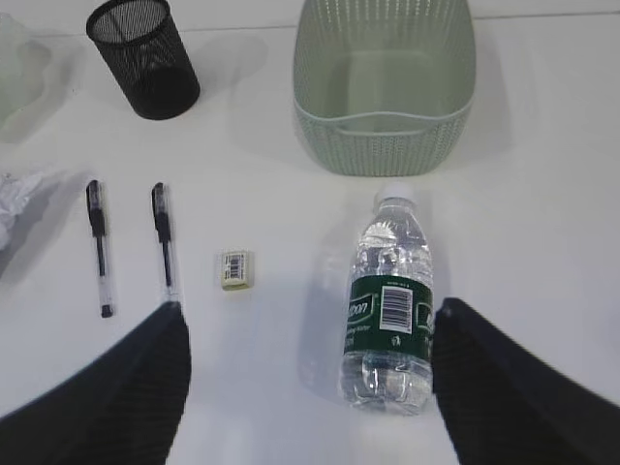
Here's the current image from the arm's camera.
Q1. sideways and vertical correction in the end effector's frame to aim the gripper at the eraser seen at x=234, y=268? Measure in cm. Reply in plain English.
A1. The alignment correction needed for the eraser seen at x=234, y=268 in the gripper's frame is 5.7 centimetres left and 13.5 centimetres down.

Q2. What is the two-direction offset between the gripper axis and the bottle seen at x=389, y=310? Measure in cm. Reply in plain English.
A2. To line the gripper up with the bottle seen at x=389, y=310 in its own frame, it should move 5.8 centimetres right and 11.8 centimetres down.

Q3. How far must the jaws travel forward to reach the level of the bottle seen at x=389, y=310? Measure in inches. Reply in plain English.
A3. Ignoring sideways offset, the bottle seen at x=389, y=310 is ahead of the fingertips along the tool axis by 6.4 inches.

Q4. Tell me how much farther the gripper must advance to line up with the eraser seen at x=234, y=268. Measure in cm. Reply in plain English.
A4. For the fingertips to be even with the eraser seen at x=234, y=268, the arm must advance 24.8 centimetres.

